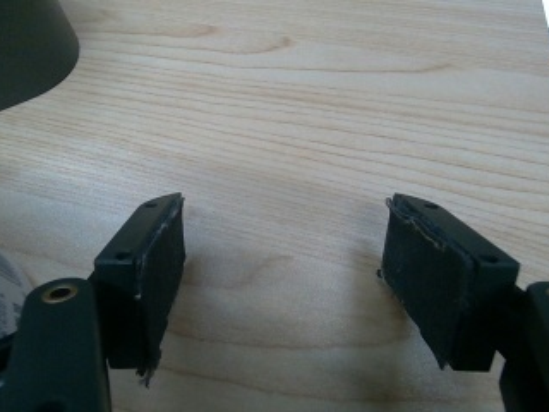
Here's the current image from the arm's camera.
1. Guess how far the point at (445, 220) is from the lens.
It's roughly 8.1 centimetres from the lens.
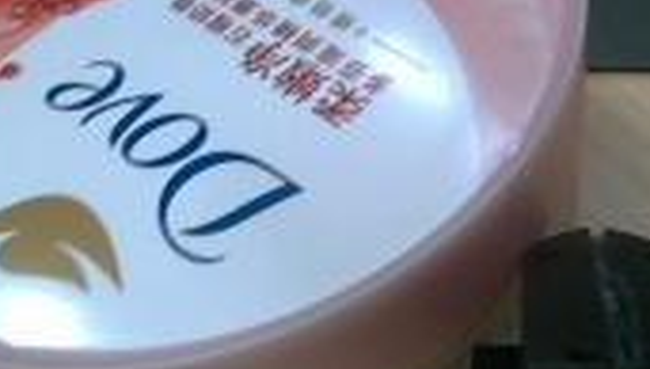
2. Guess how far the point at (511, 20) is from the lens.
It's roughly 10.0 centimetres from the lens.
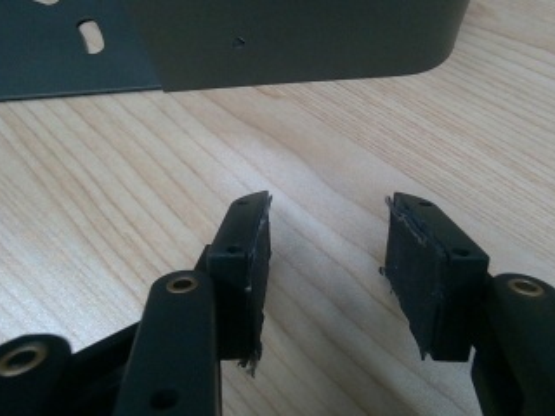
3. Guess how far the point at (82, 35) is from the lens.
It's roughly 16.6 centimetres from the lens.
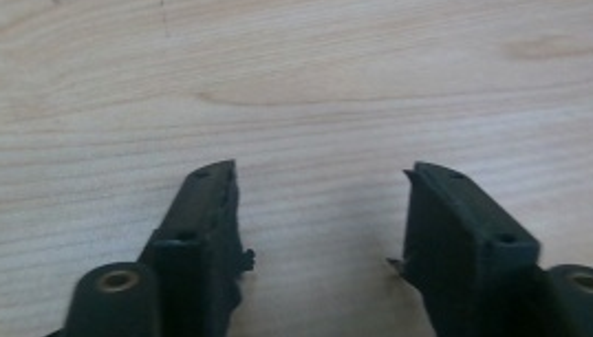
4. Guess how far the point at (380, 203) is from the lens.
It's roughly 11.9 centimetres from the lens.
